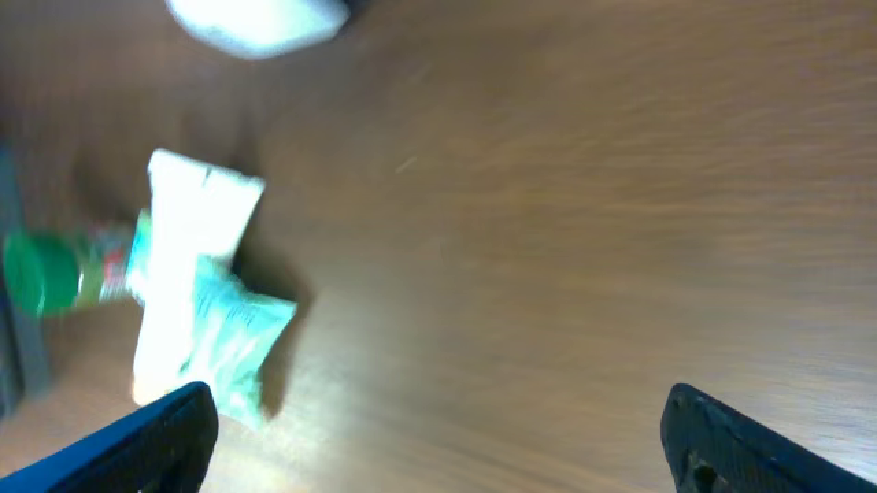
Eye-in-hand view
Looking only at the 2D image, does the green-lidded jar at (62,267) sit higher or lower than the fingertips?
higher
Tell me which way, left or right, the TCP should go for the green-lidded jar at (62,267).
left
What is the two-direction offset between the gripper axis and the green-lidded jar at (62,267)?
left: 29.9 centimeters, down: 9.1 centimeters
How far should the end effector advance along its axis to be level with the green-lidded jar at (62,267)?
23.8 centimeters
